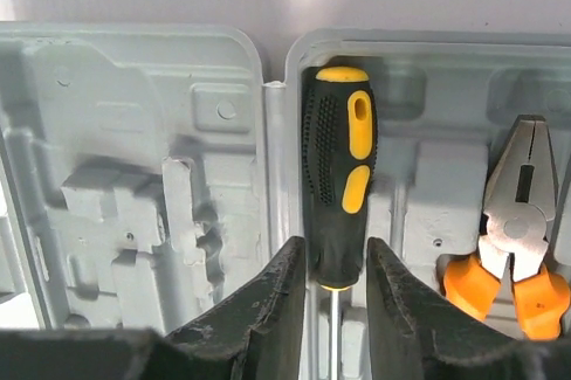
- After a horizontal mirror of the image, is the orange-handled pliers located at (520, 190) found to the right or left of the black-and-yellow screwdriver located at (338, 131)?
- left
- Which should a helper touch first if told to work through the objects from left to right in this photo, the orange-handled pliers located at (520, 190) or the black-and-yellow screwdriver located at (338, 131)?
- the black-and-yellow screwdriver
- Which direction, right or left, would you tug the grey tool case located at (145, 143) to get it nearer the middle of the image?
- right
